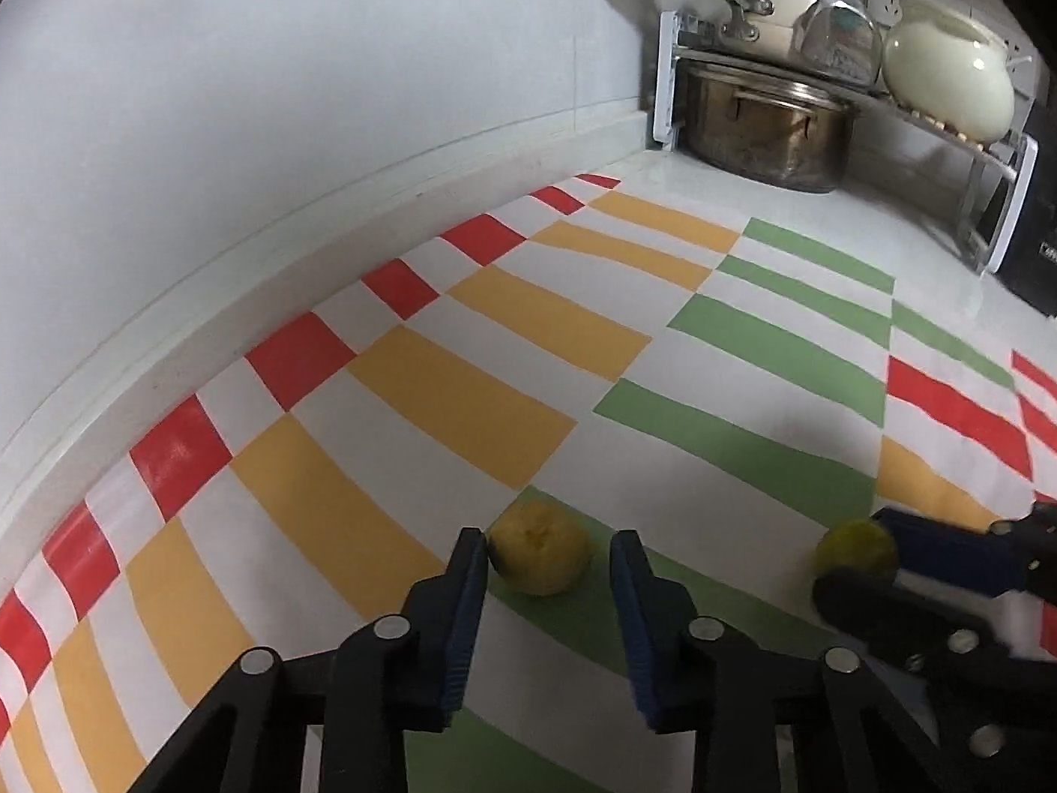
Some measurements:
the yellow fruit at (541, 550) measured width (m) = 0.028
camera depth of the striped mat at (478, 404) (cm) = 18.1
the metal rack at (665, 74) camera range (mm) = 359
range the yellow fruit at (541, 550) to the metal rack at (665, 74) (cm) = 47.6
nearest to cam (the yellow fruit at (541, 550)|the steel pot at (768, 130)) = yellow fruit
